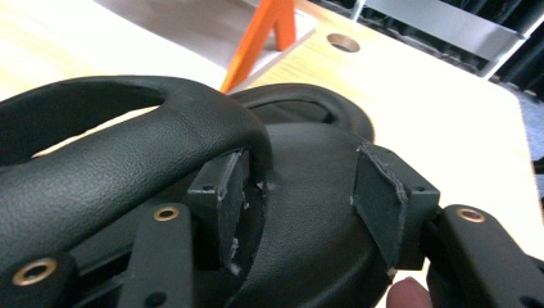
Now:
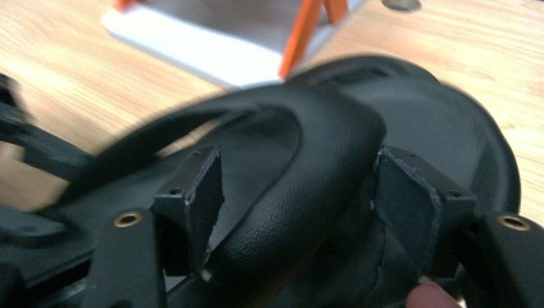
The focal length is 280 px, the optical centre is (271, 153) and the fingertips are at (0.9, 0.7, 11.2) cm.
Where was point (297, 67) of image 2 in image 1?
[239, 85]
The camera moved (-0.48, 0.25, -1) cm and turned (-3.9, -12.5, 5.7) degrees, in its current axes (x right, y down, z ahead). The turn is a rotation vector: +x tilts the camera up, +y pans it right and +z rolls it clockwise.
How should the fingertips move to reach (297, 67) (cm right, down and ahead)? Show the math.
Match in image 1: (239, 85)
Lens distortion: small
With the camera's turn undone = (239, 85) rotated by (3.9, 12.5, -5.7) degrees = (293, 65)
Disparity in x = 293 - 297 = -4 px, too small to triangulate
Estimated depth ≈ 27.3 cm
Right of the camera = (x - centre x) * depth / focal length = (297 - 271) * 27.3 / 280 = 2.5 cm
Down from the camera = (y - centre y) * depth / focal length = (67 - 153) * 27.3 / 280 = -8.4 cm
From the fingertips = (right, down, depth) - fingertips = (2.5, -8.4, 27.3) - (0.9, 0.7, 11.2) = (1.6, -9.1, 16.1) cm
Between the fingers? no
